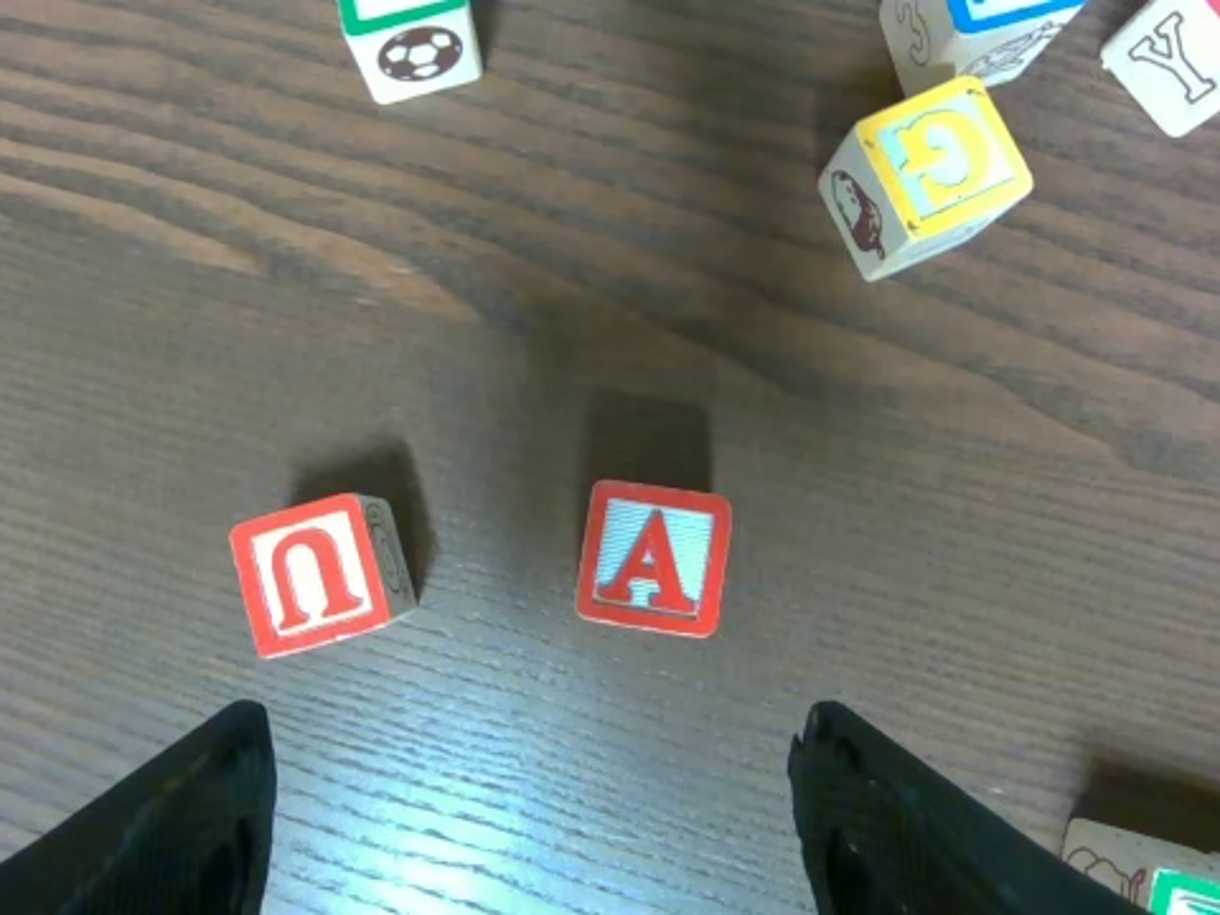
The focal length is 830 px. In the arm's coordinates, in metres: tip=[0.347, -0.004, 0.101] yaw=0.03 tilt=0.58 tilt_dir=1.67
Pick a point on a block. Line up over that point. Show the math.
Block: at (923, 176)
Spot straight below the gripper: (542, 648)
Offset right in the picture ≈ 0.083 m
Offset up in the picture ≈ 0.107 m
Picture right, in the arm's axes = (cos(yaw), sin(yaw)) = (cos(0.03), sin(0.03)) = (1.000, 0.030)
Picture up, in the arm's axes = (-sin(yaw), cos(yaw)) = (-0.030, 1.000)
Move = offset right × picture right + offset up × picture up = 0.083 × (1.000, 0.030) + 0.107 × (-0.030, 1.000) = (0.080, 0.109) m
Target = tip + move = (0.347, -0.004) + (0.080, 0.109) = (0.427, 0.105) m
Distance to move = √(0.080² + 0.109²) = 0.135 m
Lined up to begin with (within 0.02 m)? 0.135 ≥ 0.02, so no
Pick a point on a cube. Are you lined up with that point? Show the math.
Cube: at (326, 585)
Spot straight below the gripper: (542, 648)
Offset right in the picture ≈ -0.046 m
Offset up in the picture ≈ 0.016 m
Picture right, in the arm's axes = (cos(yaw), sin(yaw)) = (cos(0.03), sin(0.03)) = (1.000, 0.030)
Picture up, in the arm's axes = (-sin(yaw), cos(yaw)) = (-0.030, 1.000)
Move = offset right × picture right + offset up × picture up = -0.046 × (1.000, 0.030) + 0.016 × (-0.030, 1.000) = (-0.046, 0.015) m
Target = tip + move = (0.347, -0.004) + (-0.046, 0.015) = (0.301, 0.011) m
Distance to move = √((-0.046)² + 0.015²) = 0.048 m
Lined up (within 0.02 m)? 0.048 ≥ 0.02, so no
